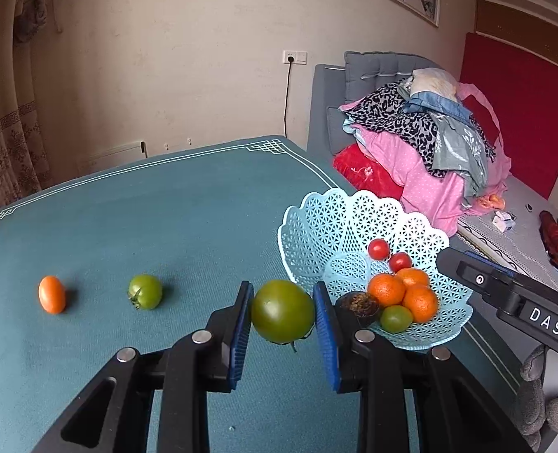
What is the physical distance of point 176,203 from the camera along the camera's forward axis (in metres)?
0.361

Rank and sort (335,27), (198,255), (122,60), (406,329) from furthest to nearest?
(335,27) → (122,60) → (198,255) → (406,329)

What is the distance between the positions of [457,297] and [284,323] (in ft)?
0.713

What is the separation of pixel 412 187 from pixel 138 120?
1.470 m

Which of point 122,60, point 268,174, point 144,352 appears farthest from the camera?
point 122,60

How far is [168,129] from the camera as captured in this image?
1260mm

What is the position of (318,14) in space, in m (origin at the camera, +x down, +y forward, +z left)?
(-1.383, 1.208, -0.252)

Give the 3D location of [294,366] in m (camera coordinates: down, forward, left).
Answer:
(0.121, 0.196, -0.013)

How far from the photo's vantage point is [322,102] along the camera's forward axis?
5.010ft

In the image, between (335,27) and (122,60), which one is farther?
(335,27)

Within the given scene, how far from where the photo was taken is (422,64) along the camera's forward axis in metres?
1.628

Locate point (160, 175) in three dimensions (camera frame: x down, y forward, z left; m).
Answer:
(-0.093, 0.422, 0.216)

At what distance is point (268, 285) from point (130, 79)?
139.2 centimetres

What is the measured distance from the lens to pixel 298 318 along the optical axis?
0.104m

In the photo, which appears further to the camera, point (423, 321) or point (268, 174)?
point (268, 174)

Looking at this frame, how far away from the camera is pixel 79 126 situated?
95.0 cm

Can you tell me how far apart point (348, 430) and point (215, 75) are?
59.91 inches

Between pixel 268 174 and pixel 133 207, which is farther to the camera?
pixel 268 174

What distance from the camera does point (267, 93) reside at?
1.436 m

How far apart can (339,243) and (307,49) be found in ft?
5.187

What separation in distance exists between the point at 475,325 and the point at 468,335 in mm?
20

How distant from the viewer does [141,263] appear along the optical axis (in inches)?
10.52

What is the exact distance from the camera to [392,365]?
0.205ft
